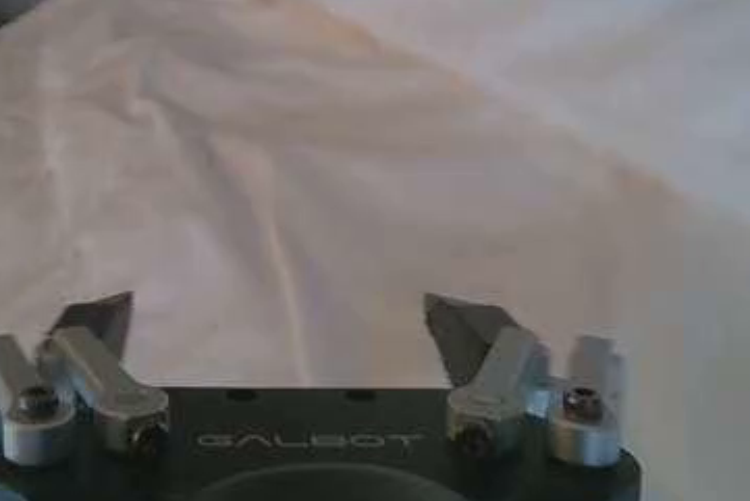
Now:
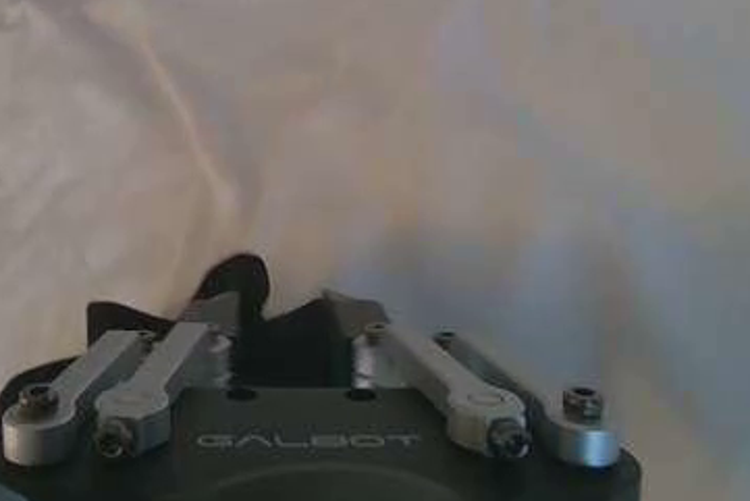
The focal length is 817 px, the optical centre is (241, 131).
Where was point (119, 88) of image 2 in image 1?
[228, 239]
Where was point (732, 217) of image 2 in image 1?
out of view
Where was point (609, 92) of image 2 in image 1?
out of view
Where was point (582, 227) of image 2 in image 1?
out of view
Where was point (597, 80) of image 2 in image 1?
[730, 488]
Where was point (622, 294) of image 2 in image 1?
out of view
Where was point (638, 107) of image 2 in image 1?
out of view
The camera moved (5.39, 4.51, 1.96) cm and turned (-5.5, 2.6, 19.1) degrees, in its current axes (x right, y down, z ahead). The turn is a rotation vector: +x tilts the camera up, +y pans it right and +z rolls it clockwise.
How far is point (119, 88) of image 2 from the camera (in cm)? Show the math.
In image 1: (228, 239)
Lens distortion: small
With the camera's turn undone = (228, 239) rotated by (5.5, -2.6, -19.1) degrees = (215, 166)
Parallax in x = 215 - 119 = 96 px
Pixels from centre = 215 - 241 = -26 px
Depth = (focal length * move right - pixels from centre * move ahead) / parallax = (817 * 5.39 - (-26) * 1.96) / 96 = (4403.63 - (-50.96)) / 96 = 4454.59 / 96 = 46.4 cm
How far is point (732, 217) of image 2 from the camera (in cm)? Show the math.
In image 1: out of view, so can't triangulate
Depth by eye ≈ 18.3 cm
